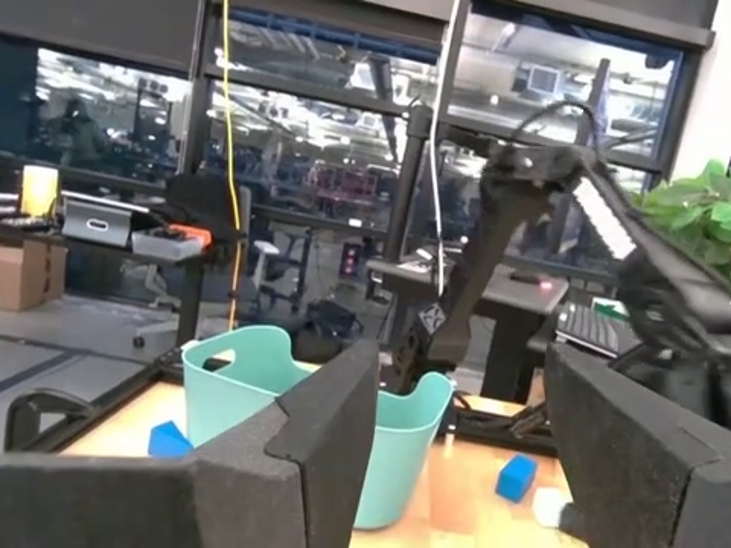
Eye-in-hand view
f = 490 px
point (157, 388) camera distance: 2.3 feet
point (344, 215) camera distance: 11.4 feet
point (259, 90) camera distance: 11.2 feet
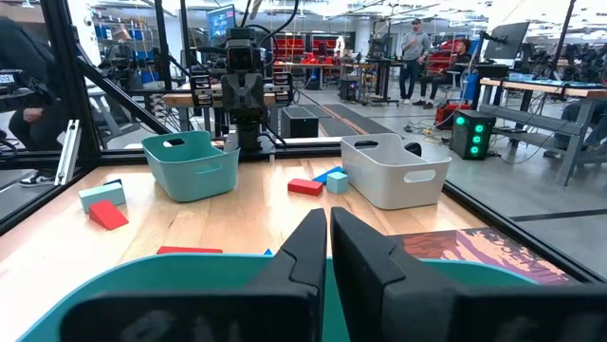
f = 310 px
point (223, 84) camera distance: 1.8 feet
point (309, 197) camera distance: 1.8 feet
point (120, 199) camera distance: 1.7 feet
